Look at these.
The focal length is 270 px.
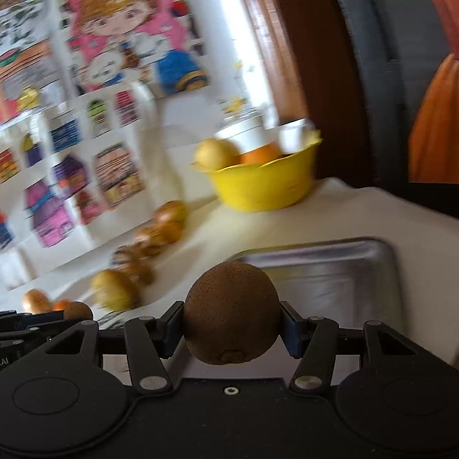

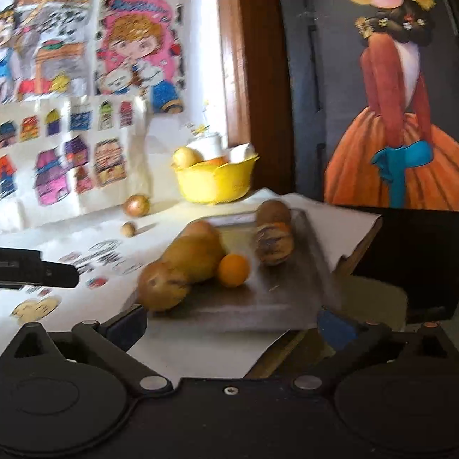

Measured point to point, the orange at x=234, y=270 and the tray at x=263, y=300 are 0.044 m apart.
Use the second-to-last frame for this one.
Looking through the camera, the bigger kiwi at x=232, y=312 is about 0.111 m away.
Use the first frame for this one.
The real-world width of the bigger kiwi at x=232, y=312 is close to 0.046 m.
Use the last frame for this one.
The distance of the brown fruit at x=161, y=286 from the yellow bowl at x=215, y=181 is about 0.357 m.
